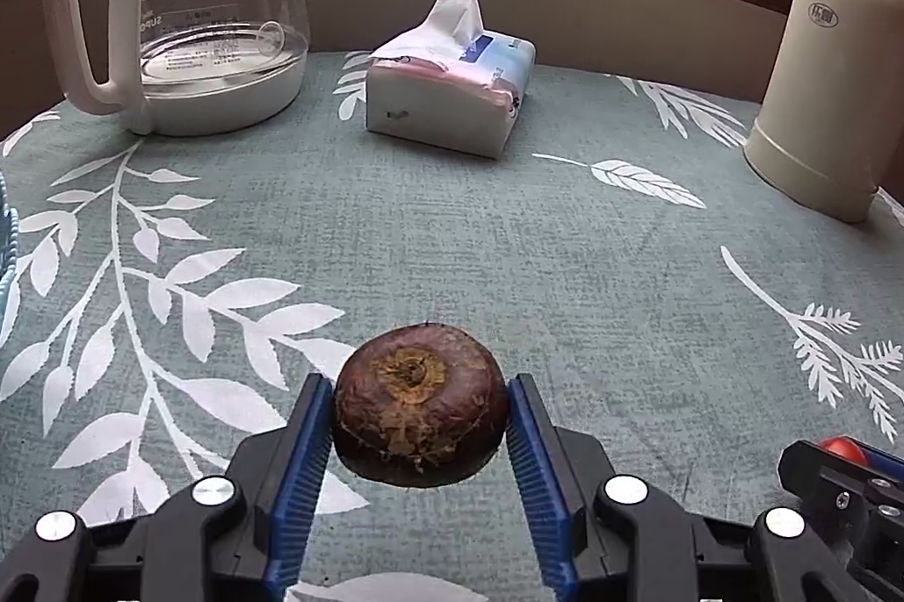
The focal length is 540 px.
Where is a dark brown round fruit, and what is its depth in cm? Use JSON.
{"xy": [419, 415], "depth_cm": 10.9}
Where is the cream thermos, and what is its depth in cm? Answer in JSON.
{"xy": [848, 67], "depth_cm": 27.2}
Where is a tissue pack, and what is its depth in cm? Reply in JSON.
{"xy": [452, 84], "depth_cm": 31.3}
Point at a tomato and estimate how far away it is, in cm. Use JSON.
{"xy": [843, 450], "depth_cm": 13.7}
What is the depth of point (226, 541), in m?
0.071
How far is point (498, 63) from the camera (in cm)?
33.6
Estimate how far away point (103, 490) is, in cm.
13.9
